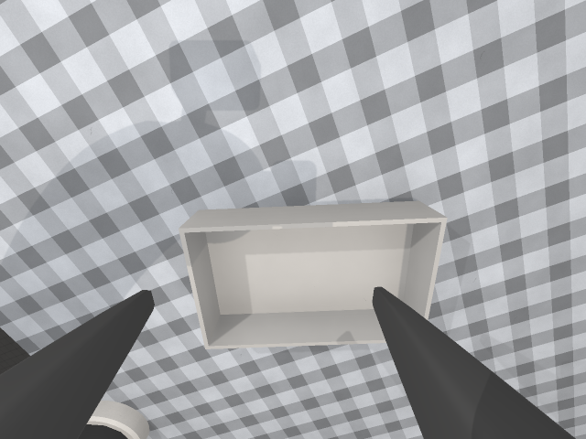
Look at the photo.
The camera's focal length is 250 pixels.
How far does the camera sit from the tray seen at [308, 271]?
Options: 6 cm | 3 cm | 23 cm | 12 cm
Answer: 23 cm
Work out how far pixel [422, 190] is from the camera's viewpoint.
Options: 5 cm | 10 cm | 43 cm | 20 cm
Answer: 20 cm
Work out how far pixel [350, 278] is from the camera's viewpoint.
Options: 23 cm | 46 cm | 190 cm | 94 cm
Answer: 23 cm
